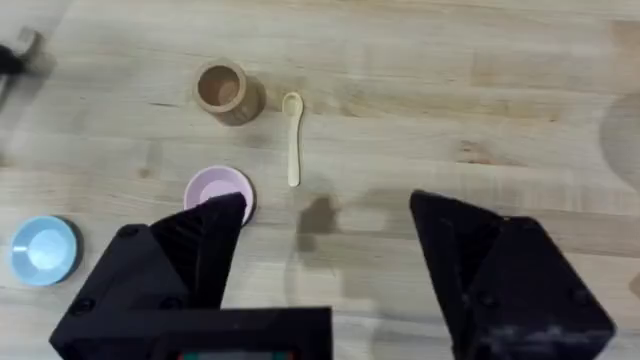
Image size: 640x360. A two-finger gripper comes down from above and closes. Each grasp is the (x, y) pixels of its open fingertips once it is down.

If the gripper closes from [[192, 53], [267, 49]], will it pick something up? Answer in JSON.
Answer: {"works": false, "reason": "misses"}

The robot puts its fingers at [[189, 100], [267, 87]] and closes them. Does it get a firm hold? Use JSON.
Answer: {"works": true}

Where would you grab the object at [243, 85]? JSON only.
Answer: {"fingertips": [[201, 120], [255, 72]]}

